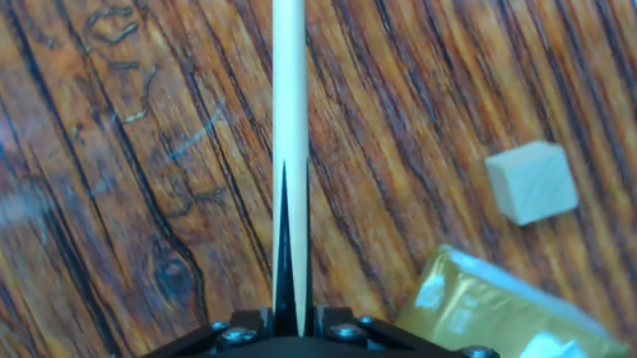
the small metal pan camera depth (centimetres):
can't see any small metal pan
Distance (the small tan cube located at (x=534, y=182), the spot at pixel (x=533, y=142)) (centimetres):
4
